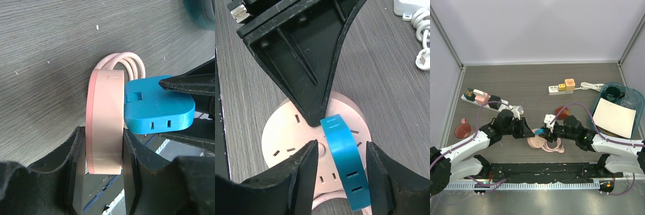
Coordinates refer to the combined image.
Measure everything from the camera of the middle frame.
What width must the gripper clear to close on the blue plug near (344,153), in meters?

0.016 m

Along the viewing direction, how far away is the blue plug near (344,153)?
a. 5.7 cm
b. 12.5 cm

b. 12.5 cm

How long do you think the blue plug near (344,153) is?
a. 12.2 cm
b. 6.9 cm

b. 6.9 cm

